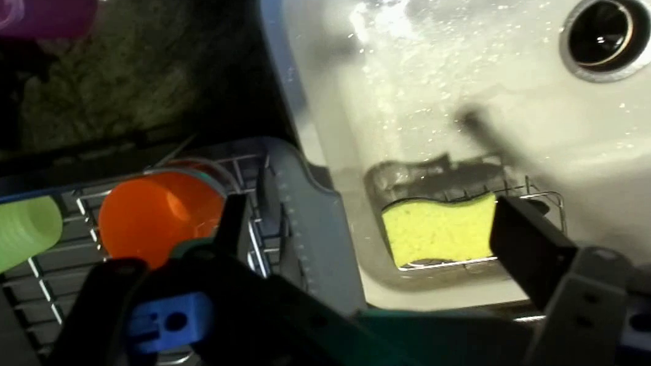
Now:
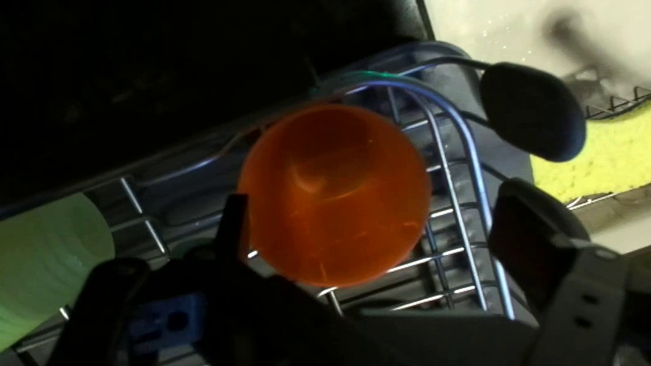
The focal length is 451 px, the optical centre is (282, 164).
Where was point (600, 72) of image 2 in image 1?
[504, 159]
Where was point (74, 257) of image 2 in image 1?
[25, 231]
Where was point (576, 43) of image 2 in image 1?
[483, 132]
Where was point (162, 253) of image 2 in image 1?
[95, 241]
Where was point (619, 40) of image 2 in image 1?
[522, 136]
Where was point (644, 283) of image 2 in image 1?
on the gripper
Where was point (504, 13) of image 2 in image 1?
[424, 100]
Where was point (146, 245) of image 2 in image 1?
[86, 235]
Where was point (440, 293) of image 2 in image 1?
hidden
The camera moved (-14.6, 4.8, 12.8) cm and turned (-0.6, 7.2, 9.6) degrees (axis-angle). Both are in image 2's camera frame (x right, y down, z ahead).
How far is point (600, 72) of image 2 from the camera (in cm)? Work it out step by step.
Same point in image 1: (504, 159)
Lens distortion: small
Without the rotation = (504, 159) rotated by (0.6, -7.2, -9.6) degrees = (434, 124)
Parallax in x = 434 − 600 = -166 px
Pixels from centre = 434 − 282 = 152 px
Depth = (focal length × move right − pixels from centre × move ahead) / parallax = (451 × (-14.6) − 152 × 12.8) / (-166) = (-6584.6 − 1945.6) / (-166) = -8530.2 / (-166) = 51.4 cm
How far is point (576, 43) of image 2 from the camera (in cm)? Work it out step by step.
Same point in image 1: (483, 132)
Lens distortion: small
Without the rotation = (483, 132) rotated by (0.6, -7.2, -9.6) degrees = (411, 102)
Parallax in x = 411 − 576 = -165 px
Pixels from centre = 411 − 282 = 129 px
Depth = (focal length × move right − pixels from centre × move ahead) / parallax = (451 × (-14.6) − 129 × 12.8) / (-165) = (-6584.6 − 1651.2) / (-165) = -8235.8 / (-165) = 49.9 cm
